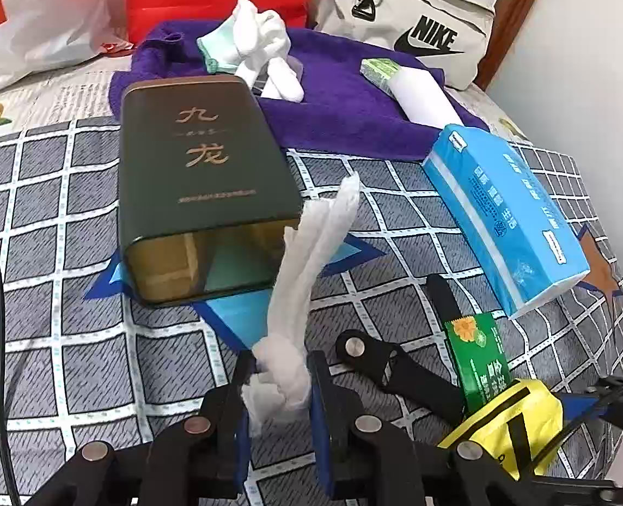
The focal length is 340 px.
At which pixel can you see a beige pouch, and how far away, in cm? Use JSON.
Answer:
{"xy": [411, 17], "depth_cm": 36.7}

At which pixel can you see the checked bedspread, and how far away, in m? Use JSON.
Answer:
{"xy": [40, 279], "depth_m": 0.137}

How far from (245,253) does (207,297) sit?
0.041 meters

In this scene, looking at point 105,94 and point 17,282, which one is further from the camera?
point 105,94

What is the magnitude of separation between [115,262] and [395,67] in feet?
1.225

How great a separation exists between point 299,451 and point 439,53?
52.8 centimetres

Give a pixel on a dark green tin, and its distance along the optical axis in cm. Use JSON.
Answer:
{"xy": [198, 170], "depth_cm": 13.1}

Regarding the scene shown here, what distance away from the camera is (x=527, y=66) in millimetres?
551

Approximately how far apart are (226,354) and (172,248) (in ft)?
0.201

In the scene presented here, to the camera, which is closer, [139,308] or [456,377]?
[139,308]

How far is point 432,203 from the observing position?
269 mm

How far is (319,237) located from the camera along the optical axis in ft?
0.380

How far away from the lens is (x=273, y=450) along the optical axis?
13.0cm

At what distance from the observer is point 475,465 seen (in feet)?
0.188

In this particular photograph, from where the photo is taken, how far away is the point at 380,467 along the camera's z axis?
0.196 feet

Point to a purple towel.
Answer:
[340,104]

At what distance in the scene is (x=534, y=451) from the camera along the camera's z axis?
0.427 feet

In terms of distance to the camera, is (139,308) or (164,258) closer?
(164,258)

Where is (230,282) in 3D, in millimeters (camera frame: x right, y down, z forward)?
(-40, 14, 162)

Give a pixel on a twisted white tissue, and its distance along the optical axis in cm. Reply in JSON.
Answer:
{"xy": [301, 279], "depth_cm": 11.5}

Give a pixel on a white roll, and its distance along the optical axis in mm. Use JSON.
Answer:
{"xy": [421, 98], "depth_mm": 297}

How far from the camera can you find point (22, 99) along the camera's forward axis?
21.4 centimetres

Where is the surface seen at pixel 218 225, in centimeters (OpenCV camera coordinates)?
(-3.4, -1.0, 12.0)
